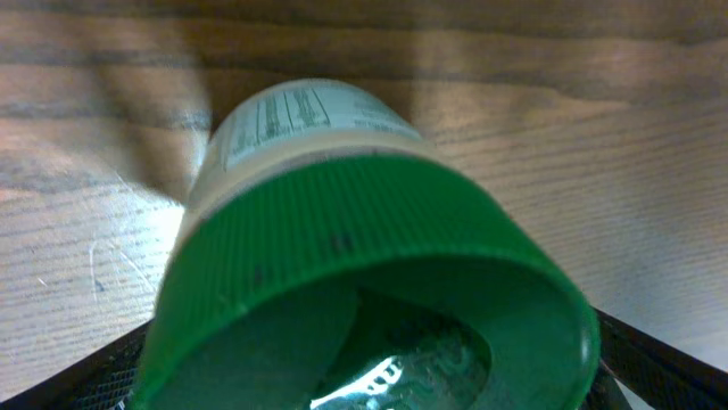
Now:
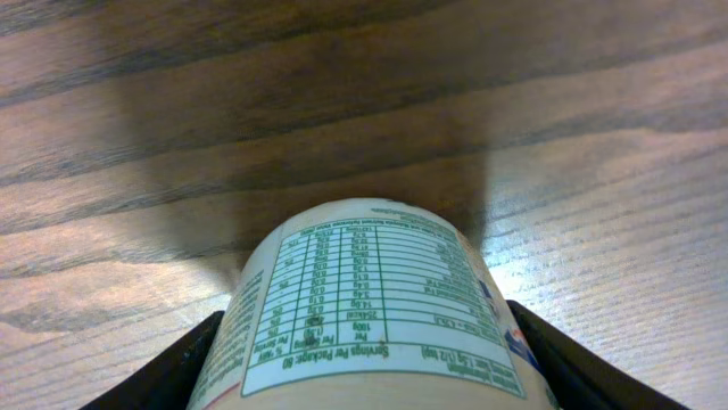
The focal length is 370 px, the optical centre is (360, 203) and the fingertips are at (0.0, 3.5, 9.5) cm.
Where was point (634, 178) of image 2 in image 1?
[544, 128]
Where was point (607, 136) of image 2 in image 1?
[533, 90]
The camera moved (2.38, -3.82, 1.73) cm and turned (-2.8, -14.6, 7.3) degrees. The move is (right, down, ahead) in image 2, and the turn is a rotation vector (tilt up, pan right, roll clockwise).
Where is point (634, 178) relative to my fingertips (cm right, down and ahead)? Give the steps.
In image 1: (544, 128)
Lens distortion: small
With the camera's turn undone = (544, 128) rotated by (2.8, 14.6, -7.3) degrees = (670, 59)
Disparity in y = 59 - 178 = -119 px
Pixels from centre = 59 - 203 = -144 px
Depth = (focal length × move down - pixels from centre × move ahead) / disparity = (370 × (-3.82) - (-144) × 1.73) / (-119) = (-1413.4 - (-249.12)) / (-119) = -1164.28 / (-119) = 9.8 cm
Right of the camera = (x - centre x) × depth / focal length = (634 - 360) × 9.8 / 370 = 7.3 cm
Down from the camera = (y - centre y) × depth / focal length = (178 - 203) × 9.8 / 370 = -0.7 cm
From the fingertips = (right, down, depth) - fingertips = (7.3, -0.7, 9.8) - (0.0, 3.5, 9.5) = (7.3, -4.2, 0.3) cm
Between the fingers? no
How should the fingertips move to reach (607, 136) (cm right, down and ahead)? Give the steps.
In image 1: (533, 90)
Lens distortion: small
With the camera's turn undone = (533, 90) rotated by (2.8, 14.6, -7.3) degrees = (650, 16)
Disparity in y = 16 - 136 = -120 px
Pixels from centre = 16 - 203 = -187 px
Depth = (focal length × move down - pixels from centre × move ahead) / disparity = (370 × (-3.82) - (-187) × 1.73) / (-120) = (-1413.4 - (-323.51)) / (-120) = -1089.89 / (-120) = 9.1 cm
Right of the camera = (x - centre x) × depth / focal length = (607 - 360) × 9.1 / 370 = 6.1 cm
Down from the camera = (y - centre y) × depth / focal length = (136 - 203) × 9.1 / 370 = -1.6 cm
From the fingertips = (right, down, depth) - fingertips = (6.1, -1.6, 9.1) - (0.0, 3.5, 9.5) = (6.1, -5.1, -0.4) cm
Between the fingers? no
